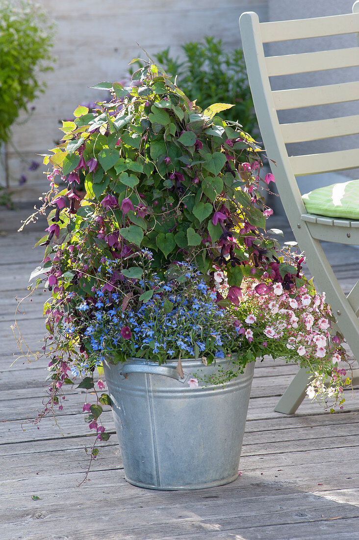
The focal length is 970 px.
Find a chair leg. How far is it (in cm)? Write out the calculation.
Pixel: (294, 393)
Endpoints: (283, 413), (306, 368)
Apparent span = sqrt((306 - 283)^2 + (413 - 368)^2) = 51 px
Real span: about 14.0 cm
Distance = focal length * real span / apparent span = 970 * 14.0 / 51 = 266.3 cm
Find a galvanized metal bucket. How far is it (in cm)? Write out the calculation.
Pixel: (178, 423)
Endpoints: (108, 387), (240, 453)
Apparent span = sqrt((240 - 108)^2 + (453 - 387)^2) = 148 px
Real span: about 34.2 cm
Distance = focal length * real span / apparent span = 970 * 34.2 / 148 = 224.1 cm
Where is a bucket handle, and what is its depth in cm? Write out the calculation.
Pixel: (153, 371)
Endpoints: (122, 367), (189, 376)
Apparent span = sqrt((189 - 122)^2 + (376 - 367)^2) = 68 px
Real span: about 15.3 cm
Distance = focal length * real span / apparent span = 970 * 15.3 / 68 = 218.2 cm
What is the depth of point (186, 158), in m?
2.130
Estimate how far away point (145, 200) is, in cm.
222.0
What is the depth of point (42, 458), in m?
2.502
